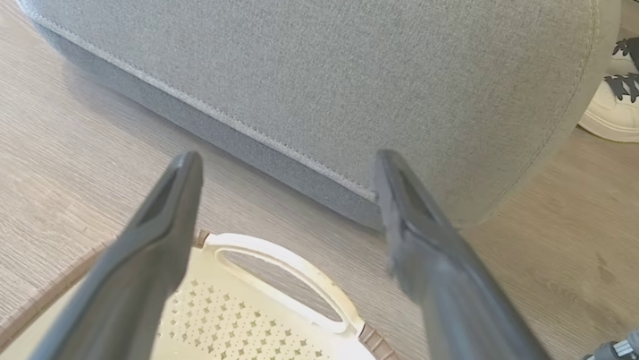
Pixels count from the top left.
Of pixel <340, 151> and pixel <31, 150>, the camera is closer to pixel <340, 151>.
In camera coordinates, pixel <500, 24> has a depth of 276 millimeters.
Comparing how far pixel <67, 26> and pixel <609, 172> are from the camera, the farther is pixel <609, 172>.
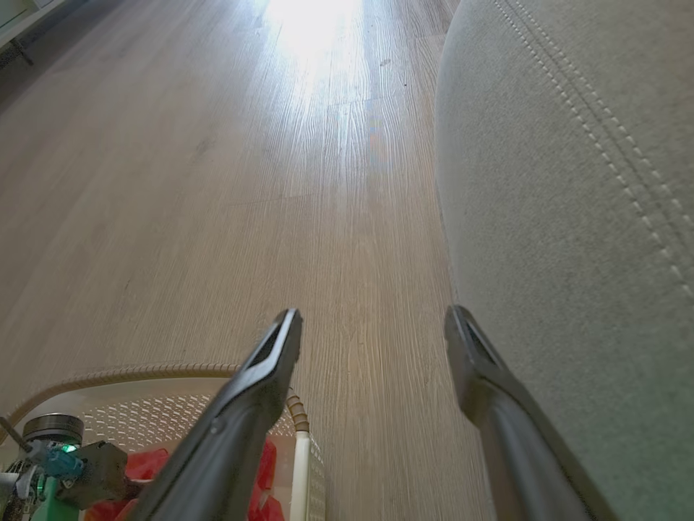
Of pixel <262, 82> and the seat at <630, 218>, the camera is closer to the seat at <630, 218>.
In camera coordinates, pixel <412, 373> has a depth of 425 millimeters.
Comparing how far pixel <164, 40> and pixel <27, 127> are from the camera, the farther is pixel <164, 40>.
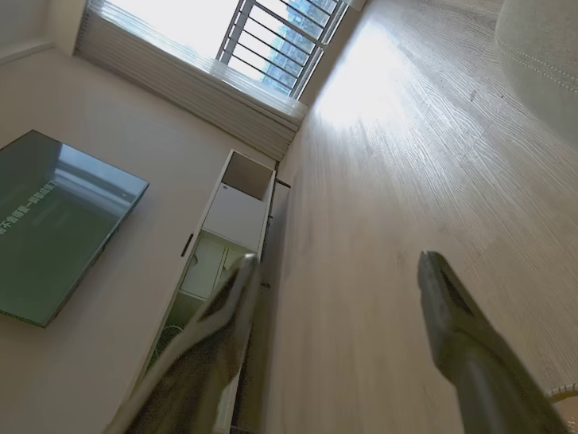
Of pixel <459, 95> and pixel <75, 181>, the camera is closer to pixel <459, 95>.
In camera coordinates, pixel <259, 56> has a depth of 3534 millimeters.
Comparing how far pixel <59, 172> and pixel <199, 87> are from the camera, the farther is pixel <199, 87>.
